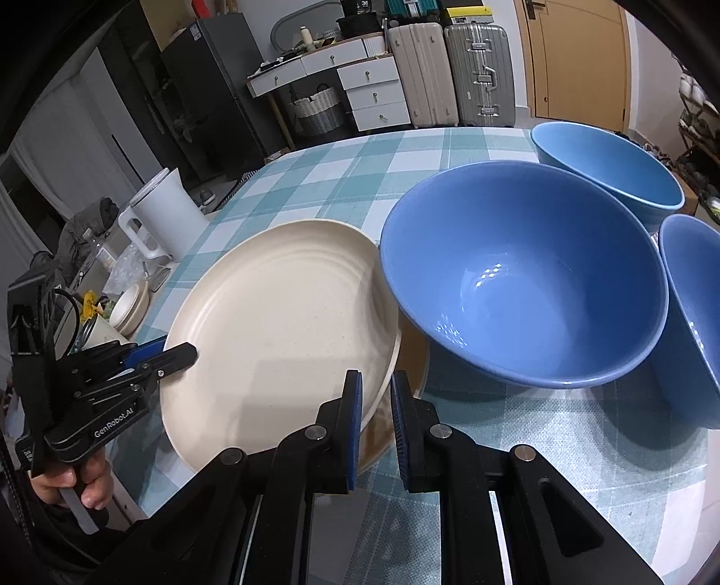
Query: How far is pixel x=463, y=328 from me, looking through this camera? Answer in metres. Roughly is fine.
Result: Around 0.20 metres.
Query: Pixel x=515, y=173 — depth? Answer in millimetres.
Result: It's 181 millimetres away.
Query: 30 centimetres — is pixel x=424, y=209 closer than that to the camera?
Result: Yes
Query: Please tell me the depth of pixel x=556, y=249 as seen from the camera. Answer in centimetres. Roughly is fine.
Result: The depth is 19 centimetres.
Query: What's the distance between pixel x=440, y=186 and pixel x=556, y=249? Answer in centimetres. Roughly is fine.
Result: Looks like 11 centimetres.
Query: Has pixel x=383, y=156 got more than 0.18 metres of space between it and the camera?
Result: Yes
